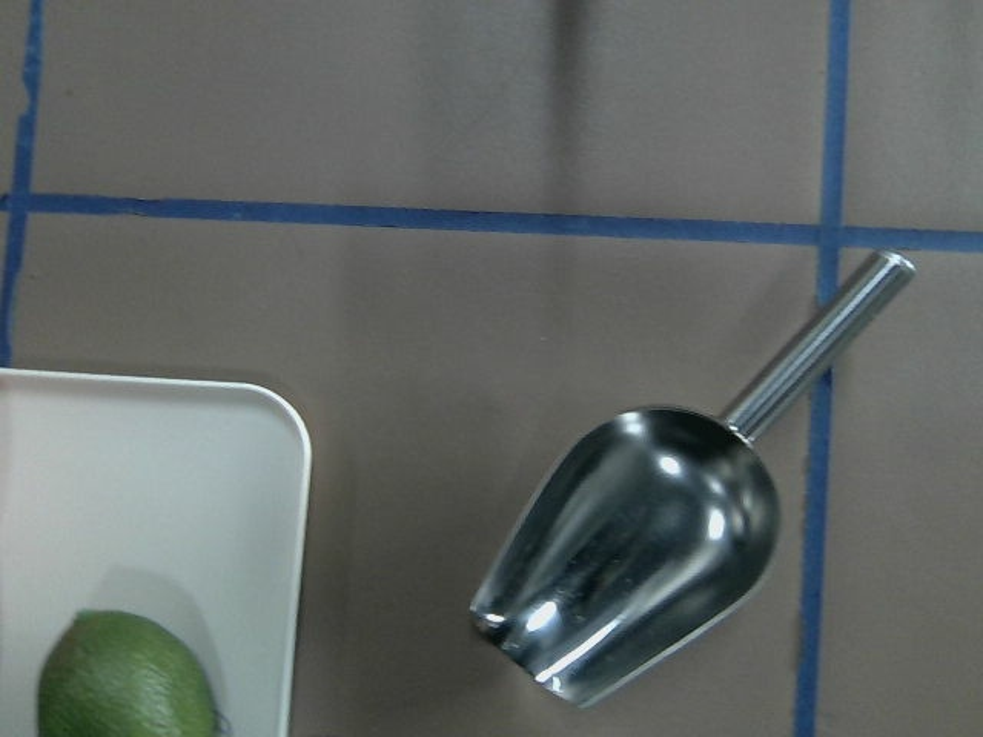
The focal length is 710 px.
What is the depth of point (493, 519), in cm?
34.4
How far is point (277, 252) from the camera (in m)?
0.354
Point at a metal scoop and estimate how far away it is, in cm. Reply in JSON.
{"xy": [647, 536], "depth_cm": 31.0}
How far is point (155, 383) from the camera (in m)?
0.350
